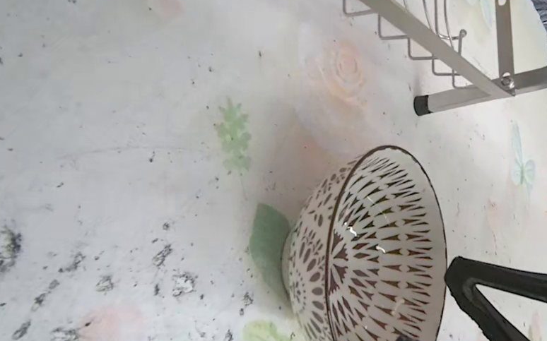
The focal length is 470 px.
Looking at this photo, what's the depth of the point at [365, 94]?
[A] 157 mm
[B] 329 mm
[B]

Checking: how far is the point at [93, 245] from my camera right now?
[A] 120 mm
[B] 73 mm
[C] 195 mm
[C]

What's the distance from my viewpoint to the point at [511, 340]?
[A] 98 mm
[B] 145 mm
[C] 216 mm
[C]

